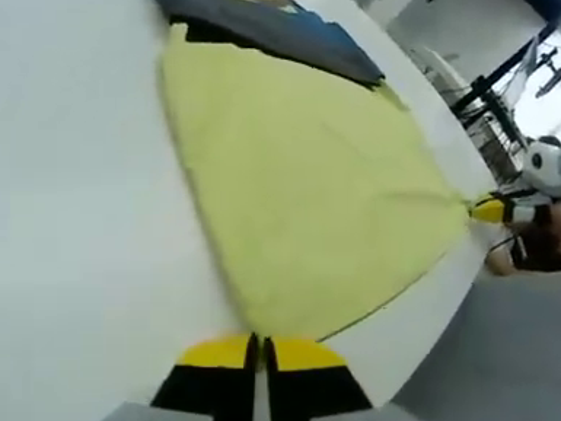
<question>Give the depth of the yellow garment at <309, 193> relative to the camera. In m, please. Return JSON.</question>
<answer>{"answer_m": 0.198}</answer>
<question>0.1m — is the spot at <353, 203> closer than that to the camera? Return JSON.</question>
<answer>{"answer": false}</answer>
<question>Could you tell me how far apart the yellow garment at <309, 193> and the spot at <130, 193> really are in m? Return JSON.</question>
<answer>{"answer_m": 0.111}</answer>
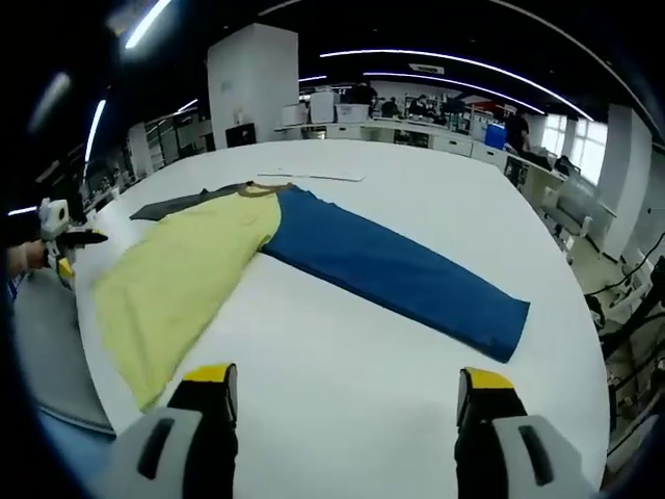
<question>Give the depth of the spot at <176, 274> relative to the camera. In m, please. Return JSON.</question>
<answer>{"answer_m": 0.220}</answer>
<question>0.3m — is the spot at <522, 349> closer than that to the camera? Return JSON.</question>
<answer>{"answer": true}</answer>
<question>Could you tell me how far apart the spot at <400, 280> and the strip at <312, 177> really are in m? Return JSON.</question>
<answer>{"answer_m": 0.368}</answer>
